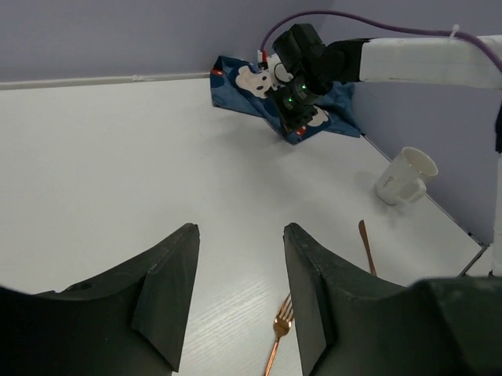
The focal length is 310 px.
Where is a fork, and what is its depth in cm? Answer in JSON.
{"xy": [283, 321], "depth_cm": 42.5}
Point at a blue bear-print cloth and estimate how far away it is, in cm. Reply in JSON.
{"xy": [239, 85], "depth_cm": 70.8}
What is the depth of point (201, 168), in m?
0.558
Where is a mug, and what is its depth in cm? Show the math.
Pixel: (401, 184)
Edge pixels: (388, 203), (426, 154)
Size in pixels = √((426 − 388)² + (203 − 154)²) = 62 px
Actual size ≈ 12.8 cm
Depth = focal length × actual size ÷ size in pixels = 310 × 12.8 ÷ 62 = 64.0 cm
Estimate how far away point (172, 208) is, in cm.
48.6
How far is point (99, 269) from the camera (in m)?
0.390
